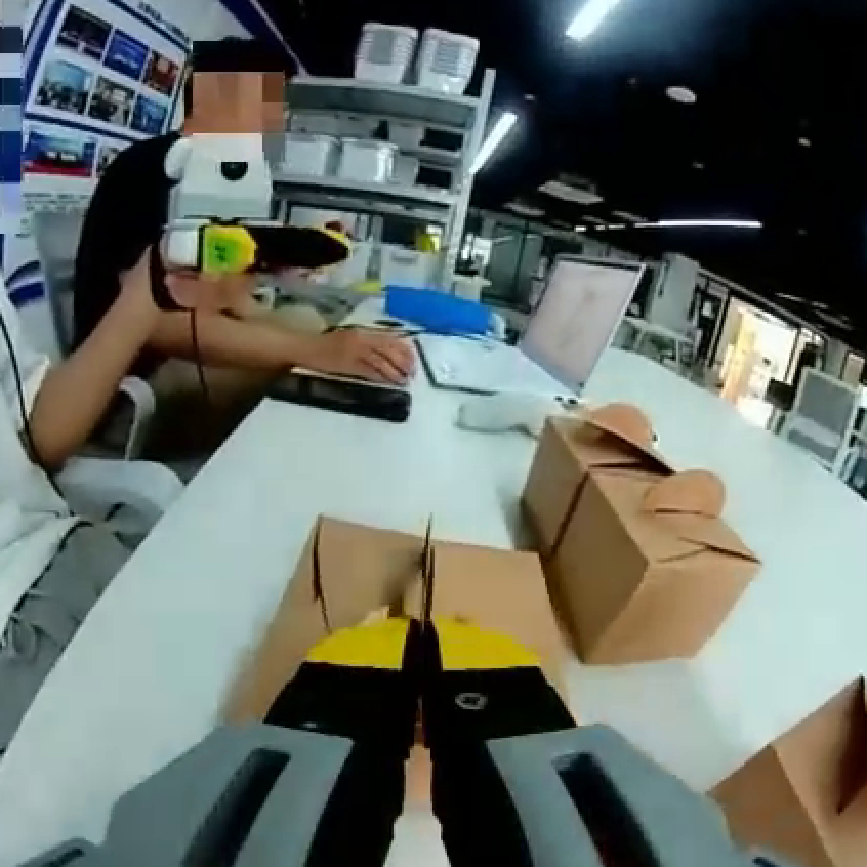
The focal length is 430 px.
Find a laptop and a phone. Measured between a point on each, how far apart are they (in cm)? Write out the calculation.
Laptop: at (585, 302), depth ≈ 73.6 cm
Phone: at (357, 398), depth ≈ 50.7 cm
Gap across the image ≈ 42.1 cm
Depth gap = 73.6 - 50.7 = 22.9 cm
Total distance = √(gap across the image² + depth gap²) = √(42.1² + 22.9²) = 47.9 cm
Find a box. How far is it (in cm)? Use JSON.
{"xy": [648, 572], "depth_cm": 18.1}
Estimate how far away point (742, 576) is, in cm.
18.9
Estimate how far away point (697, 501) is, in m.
0.220
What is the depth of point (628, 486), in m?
0.252
